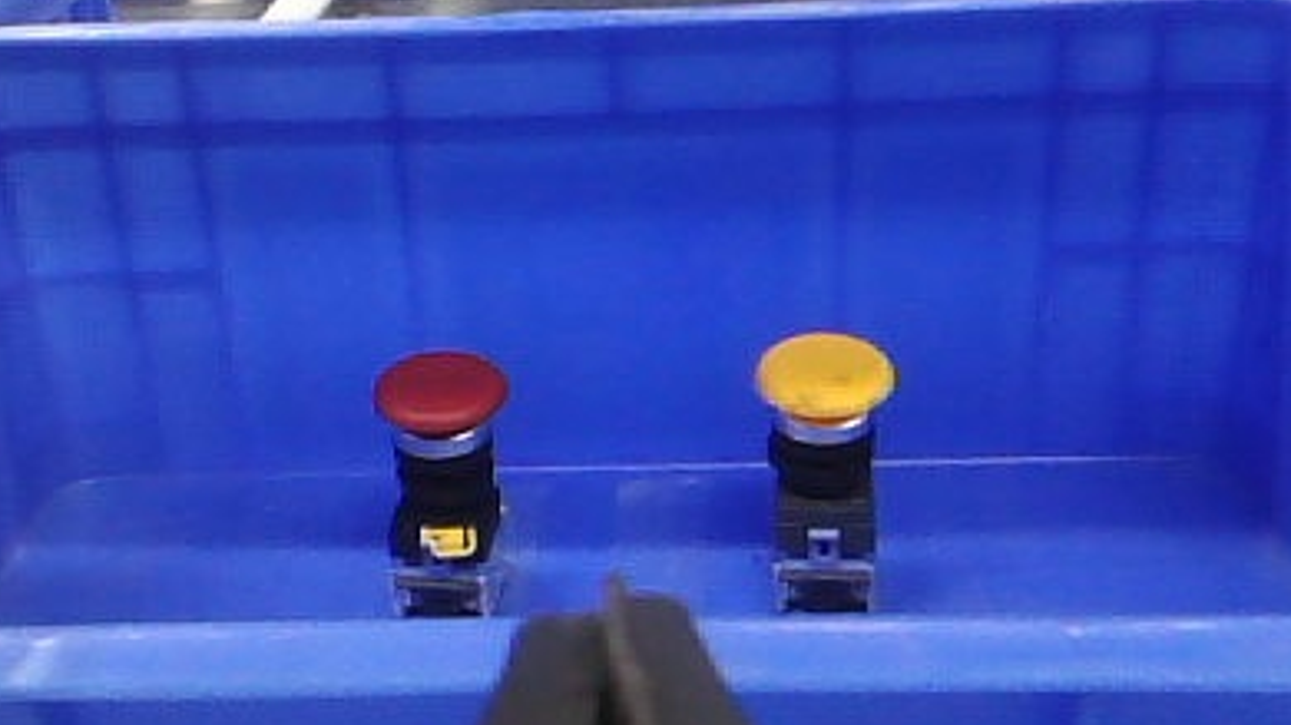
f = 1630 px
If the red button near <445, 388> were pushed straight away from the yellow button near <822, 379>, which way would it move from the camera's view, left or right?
left
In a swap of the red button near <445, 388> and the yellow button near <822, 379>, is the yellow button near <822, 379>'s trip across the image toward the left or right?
left
